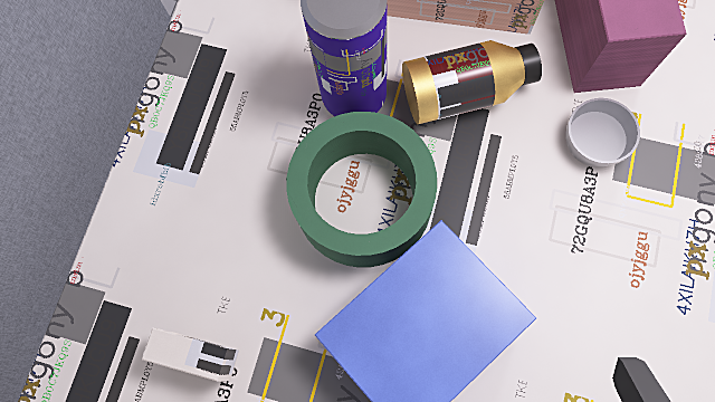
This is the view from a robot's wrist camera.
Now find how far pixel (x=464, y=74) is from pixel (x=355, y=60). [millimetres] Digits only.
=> 95
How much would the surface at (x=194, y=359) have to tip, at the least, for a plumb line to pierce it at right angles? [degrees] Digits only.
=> 0
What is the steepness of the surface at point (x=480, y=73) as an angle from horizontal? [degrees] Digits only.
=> 20
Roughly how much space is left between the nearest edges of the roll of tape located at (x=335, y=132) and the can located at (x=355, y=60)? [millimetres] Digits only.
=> 11
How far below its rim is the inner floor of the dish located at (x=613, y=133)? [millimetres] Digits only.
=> 16
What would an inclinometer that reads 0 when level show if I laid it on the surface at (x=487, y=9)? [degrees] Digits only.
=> 90
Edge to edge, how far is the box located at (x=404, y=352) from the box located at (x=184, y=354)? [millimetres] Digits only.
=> 60
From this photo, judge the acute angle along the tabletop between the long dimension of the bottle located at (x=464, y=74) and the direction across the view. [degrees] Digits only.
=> 14
